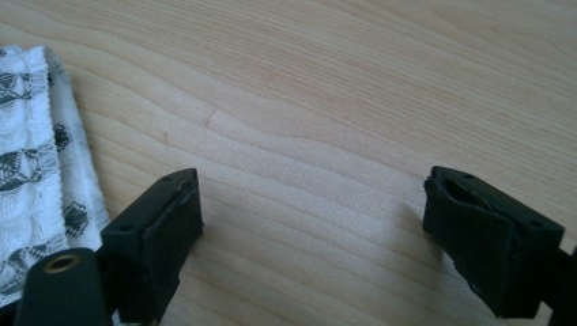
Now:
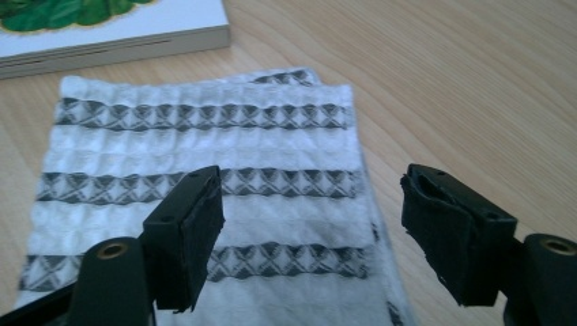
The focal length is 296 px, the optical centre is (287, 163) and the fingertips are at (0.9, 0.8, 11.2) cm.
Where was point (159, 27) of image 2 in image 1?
out of view
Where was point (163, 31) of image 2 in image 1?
out of view
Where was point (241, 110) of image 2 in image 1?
out of view
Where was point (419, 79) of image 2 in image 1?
[178, 21]
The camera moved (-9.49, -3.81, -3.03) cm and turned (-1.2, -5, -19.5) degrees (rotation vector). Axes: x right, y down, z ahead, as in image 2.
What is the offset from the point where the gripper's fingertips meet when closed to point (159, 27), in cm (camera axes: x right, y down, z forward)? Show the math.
Match in image 1: out of view, so can't triangulate
Depth ~ 17.2 cm
Right of the camera = (x - centre x) * depth / focal length = (159 - 287) * 17.2 / 296 = -7.4 cm
Down from the camera = (y - centre y) * depth / focal length = (27 - 163) * 17.2 / 296 = -7.9 cm
From the fingertips = (right, down, depth) - fingertips = (-7.4, -7.9, 17.2) - (0.9, 0.8, 11.2) = (-8.3, -8.7, 6.0) cm
Would the fingertips close on that exact spot? no
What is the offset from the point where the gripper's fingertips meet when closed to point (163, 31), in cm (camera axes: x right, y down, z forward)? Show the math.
Match in image 1: out of view, so can't triangulate
Depth ~ 17.1 cm
Right of the camera = (x - centre x) * depth / focal length = (163 - 287) * 17.1 / 296 = -7.2 cm
Down from the camera = (y - centre y) * depth / focal length = (31 - 163) * 17.1 / 296 = -7.6 cm
From the fingertips = (right, down, depth) - fingertips = (-7.2, -7.6, 17.1) - (0.9, 0.8, 11.2) = (-8.1, -8.4, 5.9) cm
Would the fingertips close on that exact spot? no
